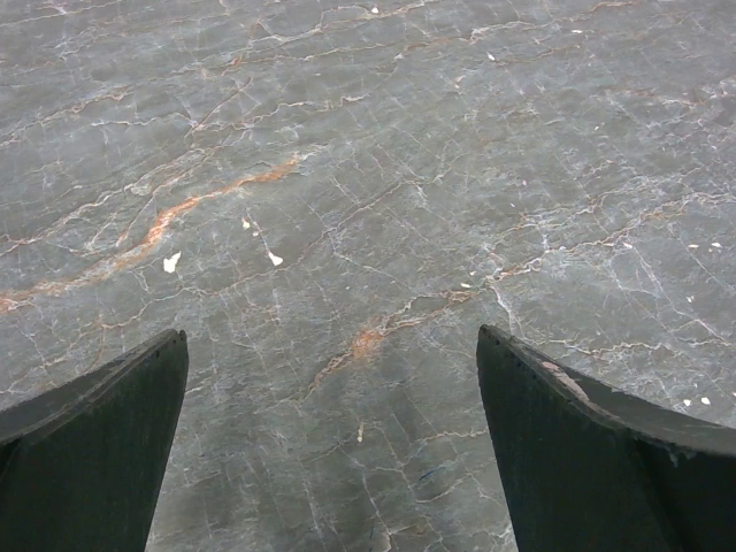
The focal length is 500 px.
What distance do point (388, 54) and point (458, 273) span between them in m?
0.147

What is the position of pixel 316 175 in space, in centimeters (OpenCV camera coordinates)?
(-2.6, -5.0, 24.7)

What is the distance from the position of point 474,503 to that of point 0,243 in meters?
0.236

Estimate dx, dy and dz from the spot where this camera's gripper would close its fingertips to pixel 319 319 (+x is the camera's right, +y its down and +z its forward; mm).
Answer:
(-10, -1, 62)

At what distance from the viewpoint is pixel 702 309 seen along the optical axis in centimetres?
22.0

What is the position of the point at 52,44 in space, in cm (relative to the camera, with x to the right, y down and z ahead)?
(-19.2, -14.1, 28.8)

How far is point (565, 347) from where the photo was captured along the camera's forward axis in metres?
0.210

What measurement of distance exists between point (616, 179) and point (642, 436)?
0.683ft

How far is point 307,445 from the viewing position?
0.187m

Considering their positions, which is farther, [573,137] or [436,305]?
[573,137]

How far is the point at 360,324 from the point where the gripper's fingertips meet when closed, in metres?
0.062

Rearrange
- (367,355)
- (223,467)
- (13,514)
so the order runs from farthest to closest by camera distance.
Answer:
1. (367,355)
2. (223,467)
3. (13,514)

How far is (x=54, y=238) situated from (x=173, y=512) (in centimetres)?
13.8

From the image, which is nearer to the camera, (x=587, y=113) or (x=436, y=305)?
(x=436, y=305)

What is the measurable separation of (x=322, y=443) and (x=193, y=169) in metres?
0.149

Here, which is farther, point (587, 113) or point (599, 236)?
point (587, 113)

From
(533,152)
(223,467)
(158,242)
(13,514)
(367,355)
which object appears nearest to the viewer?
(13,514)

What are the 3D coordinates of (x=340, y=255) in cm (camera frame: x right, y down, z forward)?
(-1.3, -0.9, 22.6)

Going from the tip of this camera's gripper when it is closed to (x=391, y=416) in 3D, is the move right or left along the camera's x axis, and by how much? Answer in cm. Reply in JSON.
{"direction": "right", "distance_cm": 2.0}

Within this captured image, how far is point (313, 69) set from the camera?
0.928 ft

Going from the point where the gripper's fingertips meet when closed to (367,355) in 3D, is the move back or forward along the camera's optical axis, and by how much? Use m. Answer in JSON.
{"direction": "forward", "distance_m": 0.056}

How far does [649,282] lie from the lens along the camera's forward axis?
0.226m

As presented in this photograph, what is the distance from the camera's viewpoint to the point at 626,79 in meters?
0.287

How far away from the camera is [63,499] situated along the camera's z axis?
0.258ft

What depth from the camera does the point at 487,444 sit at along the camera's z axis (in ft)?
0.624

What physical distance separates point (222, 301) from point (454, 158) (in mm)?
135

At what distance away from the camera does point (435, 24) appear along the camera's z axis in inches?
12.01
